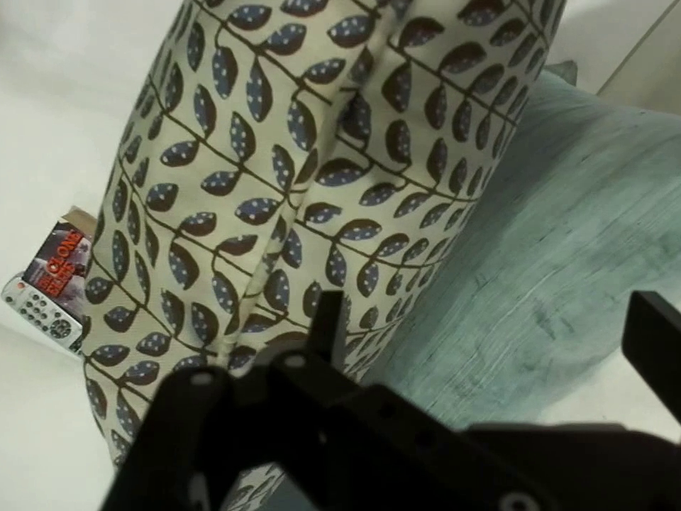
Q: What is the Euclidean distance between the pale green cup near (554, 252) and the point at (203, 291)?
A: No pale green cup in view, so I can't say.
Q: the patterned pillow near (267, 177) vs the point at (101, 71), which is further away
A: the point at (101, 71)
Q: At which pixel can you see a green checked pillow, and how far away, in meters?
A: No green checked pillow in view, so I can't say.
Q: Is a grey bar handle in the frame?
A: no
